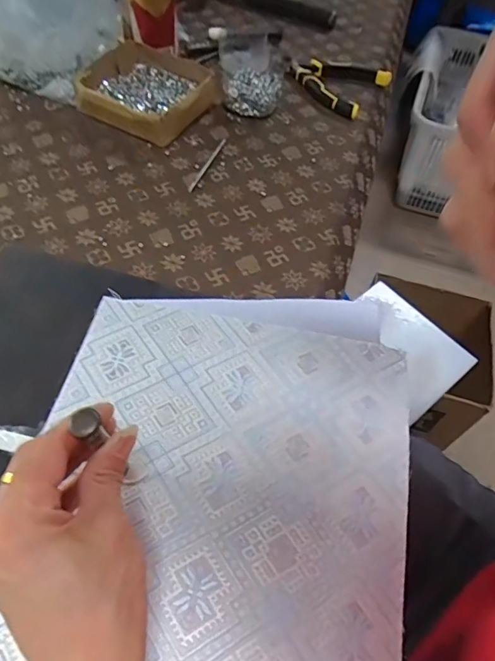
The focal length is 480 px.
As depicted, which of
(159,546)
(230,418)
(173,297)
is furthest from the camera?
(173,297)

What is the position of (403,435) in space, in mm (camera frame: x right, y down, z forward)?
(120, 80, 368)

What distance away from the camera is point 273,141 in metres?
0.577

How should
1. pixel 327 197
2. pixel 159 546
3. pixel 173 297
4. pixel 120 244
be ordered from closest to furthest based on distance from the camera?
pixel 159 546 → pixel 173 297 → pixel 120 244 → pixel 327 197

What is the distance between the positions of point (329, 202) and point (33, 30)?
38.6 cm

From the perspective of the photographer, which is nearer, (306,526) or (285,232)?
(306,526)

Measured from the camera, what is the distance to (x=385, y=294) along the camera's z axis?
3.061ft

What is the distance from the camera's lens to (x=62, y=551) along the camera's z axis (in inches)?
8.94

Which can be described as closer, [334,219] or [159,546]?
[159,546]

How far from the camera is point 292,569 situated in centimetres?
31.4

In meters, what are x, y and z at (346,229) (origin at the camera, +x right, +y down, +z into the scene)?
(0.107, -0.109, 0.518)

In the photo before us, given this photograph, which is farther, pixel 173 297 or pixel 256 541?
pixel 173 297

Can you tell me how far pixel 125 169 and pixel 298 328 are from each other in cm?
27.8

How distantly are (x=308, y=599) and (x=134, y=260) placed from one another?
0.321m

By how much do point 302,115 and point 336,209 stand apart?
16.7 centimetres

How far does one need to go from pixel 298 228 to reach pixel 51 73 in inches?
13.97

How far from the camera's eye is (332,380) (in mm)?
388

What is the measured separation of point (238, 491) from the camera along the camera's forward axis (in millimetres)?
336

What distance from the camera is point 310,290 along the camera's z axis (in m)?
0.454

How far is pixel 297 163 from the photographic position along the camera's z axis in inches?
21.75

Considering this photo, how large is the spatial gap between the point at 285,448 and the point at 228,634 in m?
0.123

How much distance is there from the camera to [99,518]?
0.245 metres

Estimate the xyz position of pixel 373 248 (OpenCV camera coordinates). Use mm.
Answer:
(398, -258, 1517)
